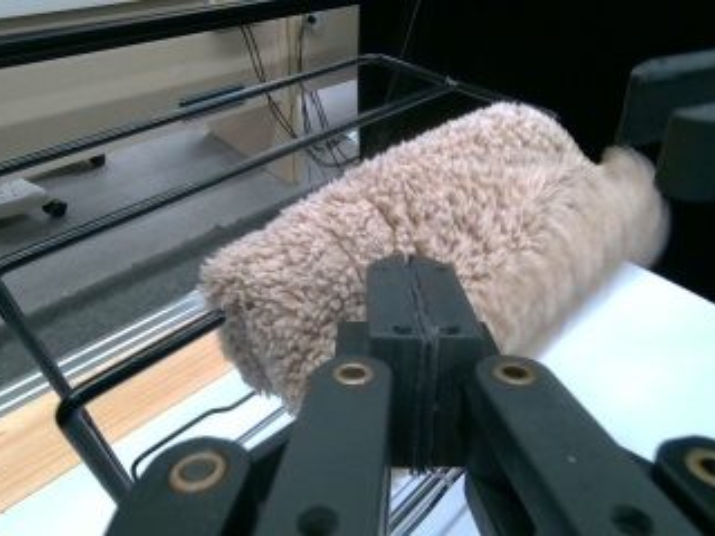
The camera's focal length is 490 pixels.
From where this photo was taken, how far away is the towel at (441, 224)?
Looks like 5.2 inches.

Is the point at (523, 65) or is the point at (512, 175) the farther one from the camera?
It's the point at (523, 65).

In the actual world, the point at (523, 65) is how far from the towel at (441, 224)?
approx 53.1 inches

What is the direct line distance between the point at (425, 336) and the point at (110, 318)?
About 53.9 inches.

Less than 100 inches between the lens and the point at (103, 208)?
yes

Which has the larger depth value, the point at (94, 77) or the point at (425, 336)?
The farther one is the point at (94, 77).

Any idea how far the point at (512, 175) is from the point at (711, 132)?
Looks like 2.0 inches.

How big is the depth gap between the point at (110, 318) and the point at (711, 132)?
Around 45.6 inches deeper.

